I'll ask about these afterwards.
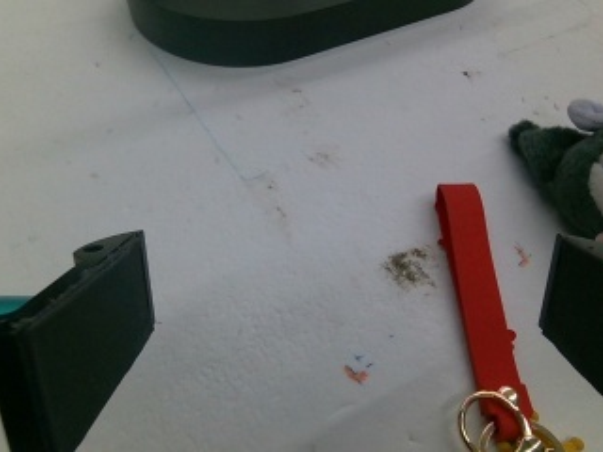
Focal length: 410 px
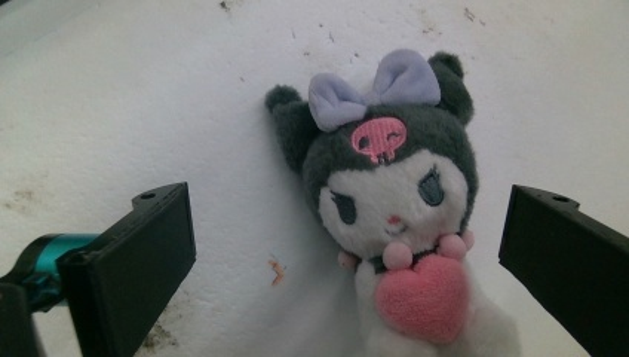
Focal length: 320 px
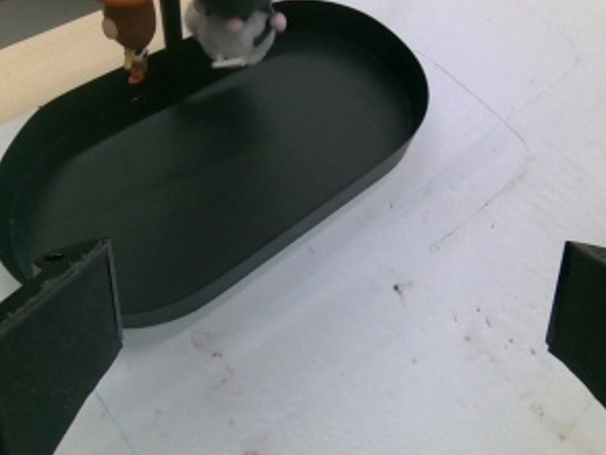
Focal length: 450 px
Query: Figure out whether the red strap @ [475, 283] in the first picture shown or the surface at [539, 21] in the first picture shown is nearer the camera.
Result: red strap @ [475, 283] in the first picture shown
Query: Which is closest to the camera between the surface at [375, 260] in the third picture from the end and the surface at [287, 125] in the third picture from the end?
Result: surface at [375, 260] in the third picture from the end
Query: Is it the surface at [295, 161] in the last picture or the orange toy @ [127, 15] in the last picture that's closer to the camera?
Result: orange toy @ [127, 15] in the last picture
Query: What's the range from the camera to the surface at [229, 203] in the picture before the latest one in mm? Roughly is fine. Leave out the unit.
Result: 145
